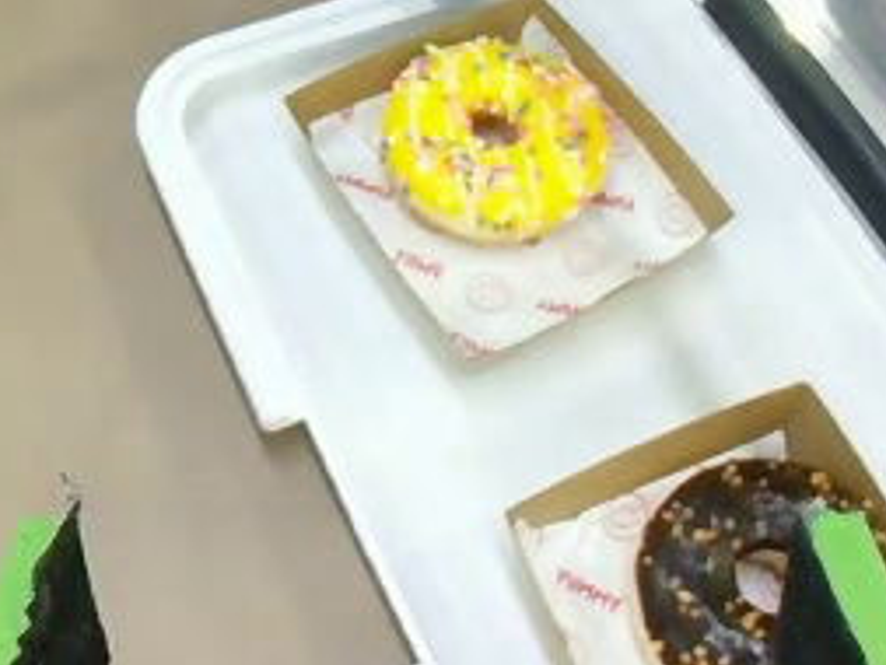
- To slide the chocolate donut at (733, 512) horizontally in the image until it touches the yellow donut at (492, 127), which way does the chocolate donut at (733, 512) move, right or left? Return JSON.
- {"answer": "left"}
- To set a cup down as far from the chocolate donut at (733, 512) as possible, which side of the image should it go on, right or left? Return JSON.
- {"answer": "left"}
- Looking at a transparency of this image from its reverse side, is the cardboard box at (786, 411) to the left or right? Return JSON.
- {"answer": "left"}
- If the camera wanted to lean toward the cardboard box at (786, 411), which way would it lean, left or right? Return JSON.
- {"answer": "right"}
